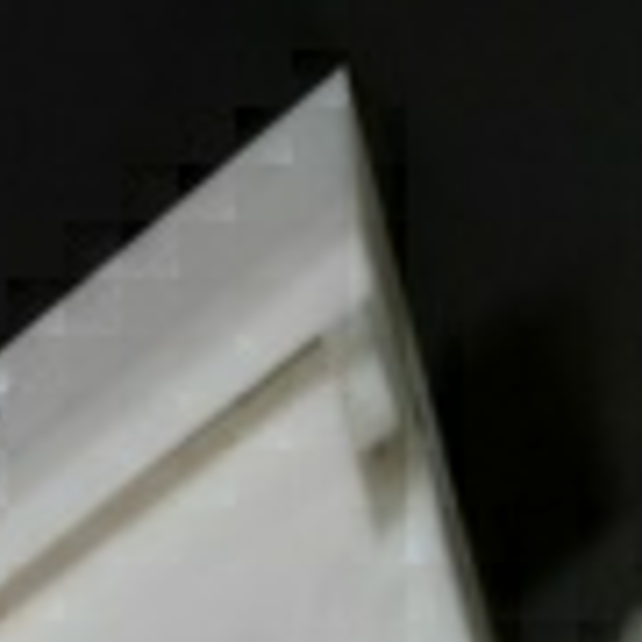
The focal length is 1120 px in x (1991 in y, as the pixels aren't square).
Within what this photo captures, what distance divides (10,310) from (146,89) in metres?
0.029

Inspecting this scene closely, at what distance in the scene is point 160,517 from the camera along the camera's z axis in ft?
0.376

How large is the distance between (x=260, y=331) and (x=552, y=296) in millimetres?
71

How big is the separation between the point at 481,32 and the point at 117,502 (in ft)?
0.241

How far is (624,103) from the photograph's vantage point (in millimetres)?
166

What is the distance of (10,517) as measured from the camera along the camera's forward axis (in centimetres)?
11.4

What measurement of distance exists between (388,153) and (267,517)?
61 mm

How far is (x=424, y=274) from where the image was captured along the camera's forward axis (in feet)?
0.557

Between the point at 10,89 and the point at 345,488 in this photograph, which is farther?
the point at 10,89

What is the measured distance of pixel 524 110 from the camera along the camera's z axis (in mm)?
166

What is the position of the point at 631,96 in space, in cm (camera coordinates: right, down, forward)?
(4.4, -1.8, 16.6)

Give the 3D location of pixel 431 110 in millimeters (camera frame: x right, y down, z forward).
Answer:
(16, -17, 166)

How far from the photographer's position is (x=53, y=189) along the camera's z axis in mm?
167

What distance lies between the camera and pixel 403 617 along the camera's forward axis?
0.115 meters

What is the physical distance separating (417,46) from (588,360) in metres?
0.037

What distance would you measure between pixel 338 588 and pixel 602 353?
0.071 meters

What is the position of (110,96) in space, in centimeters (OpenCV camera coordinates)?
(-3.1, -1.9, 16.5)

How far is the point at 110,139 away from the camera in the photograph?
0.545 ft

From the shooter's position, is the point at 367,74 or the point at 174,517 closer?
the point at 174,517

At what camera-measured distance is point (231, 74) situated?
0.541 feet
